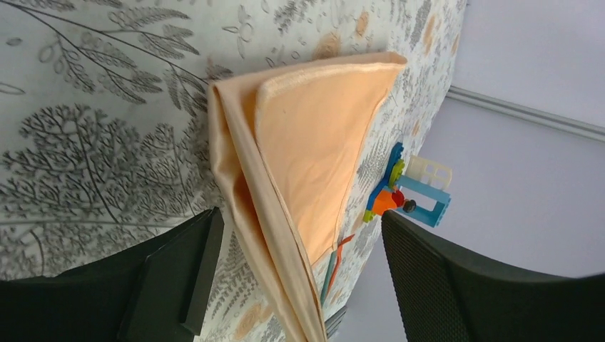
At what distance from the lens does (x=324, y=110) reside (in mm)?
224

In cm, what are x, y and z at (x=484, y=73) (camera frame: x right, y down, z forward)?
(46.1, -25.9, 77.6)

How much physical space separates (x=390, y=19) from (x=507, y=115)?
2.531 ft

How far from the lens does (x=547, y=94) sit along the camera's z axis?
0.741 m

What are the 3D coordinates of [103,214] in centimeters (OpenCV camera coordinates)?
(-7.6, 1.5, 11.5)

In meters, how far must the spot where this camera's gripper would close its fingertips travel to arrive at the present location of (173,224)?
0.062

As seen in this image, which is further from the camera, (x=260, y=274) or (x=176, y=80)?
(x=260, y=274)

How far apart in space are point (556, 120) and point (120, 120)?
3.364 ft

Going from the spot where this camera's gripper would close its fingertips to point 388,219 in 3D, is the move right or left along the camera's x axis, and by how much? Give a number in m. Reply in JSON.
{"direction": "right", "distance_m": 0.039}

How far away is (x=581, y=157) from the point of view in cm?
79.1

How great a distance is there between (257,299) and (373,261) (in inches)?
27.85

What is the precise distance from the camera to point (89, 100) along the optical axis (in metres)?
0.095

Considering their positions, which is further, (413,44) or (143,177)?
(413,44)

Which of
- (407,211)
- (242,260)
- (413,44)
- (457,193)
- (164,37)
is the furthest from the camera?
(457,193)

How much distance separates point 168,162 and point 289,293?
0.094 m

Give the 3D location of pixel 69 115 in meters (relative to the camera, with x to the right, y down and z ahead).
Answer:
(-0.071, -0.018, 0.092)

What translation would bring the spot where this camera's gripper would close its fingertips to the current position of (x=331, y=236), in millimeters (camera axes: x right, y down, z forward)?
(38, 63, 250)

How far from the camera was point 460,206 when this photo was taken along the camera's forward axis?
87.2cm

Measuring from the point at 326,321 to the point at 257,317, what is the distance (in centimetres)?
46.0

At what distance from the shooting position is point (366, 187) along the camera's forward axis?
0.479m

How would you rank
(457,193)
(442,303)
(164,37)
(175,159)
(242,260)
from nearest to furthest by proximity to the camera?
(442,303), (164,37), (175,159), (242,260), (457,193)

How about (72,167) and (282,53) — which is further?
(282,53)

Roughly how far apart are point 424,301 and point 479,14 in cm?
69.6

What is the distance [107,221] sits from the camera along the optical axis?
118mm

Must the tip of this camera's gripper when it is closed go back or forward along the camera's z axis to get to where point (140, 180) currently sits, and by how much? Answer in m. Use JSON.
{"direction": "back", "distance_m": 0.026}

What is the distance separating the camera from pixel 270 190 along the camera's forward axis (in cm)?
14.4

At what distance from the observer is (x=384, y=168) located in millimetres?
546
